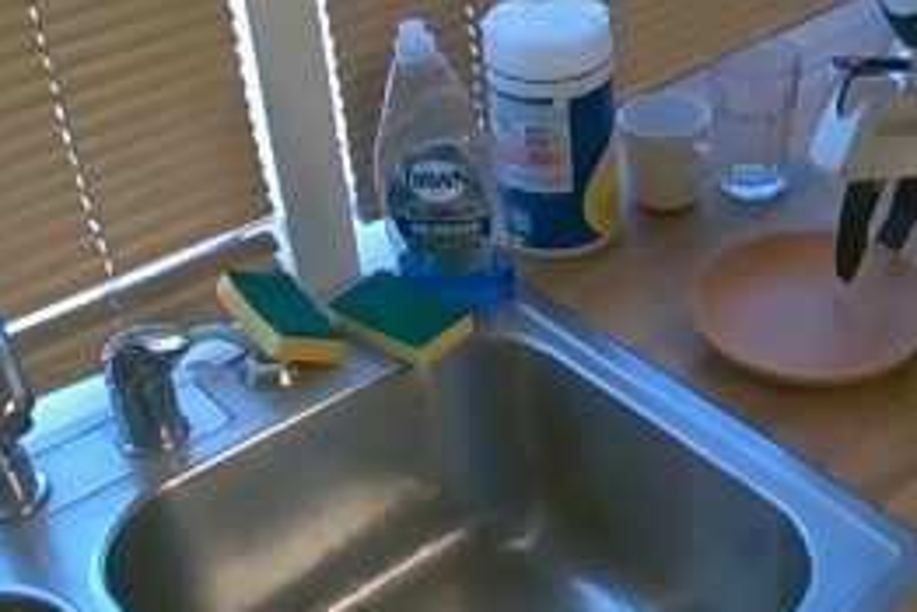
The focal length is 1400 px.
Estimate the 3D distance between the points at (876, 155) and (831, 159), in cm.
4.3
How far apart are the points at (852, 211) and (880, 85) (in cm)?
11.3
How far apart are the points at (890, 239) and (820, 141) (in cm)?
15.4
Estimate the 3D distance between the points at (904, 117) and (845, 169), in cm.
7.1
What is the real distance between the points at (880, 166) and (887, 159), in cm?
0.8
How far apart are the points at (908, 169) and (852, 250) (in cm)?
7.9
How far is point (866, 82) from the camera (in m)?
1.06
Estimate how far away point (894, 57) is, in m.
1.08
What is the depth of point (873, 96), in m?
1.05
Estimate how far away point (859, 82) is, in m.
1.05
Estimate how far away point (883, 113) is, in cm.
106.4
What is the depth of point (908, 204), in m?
1.16
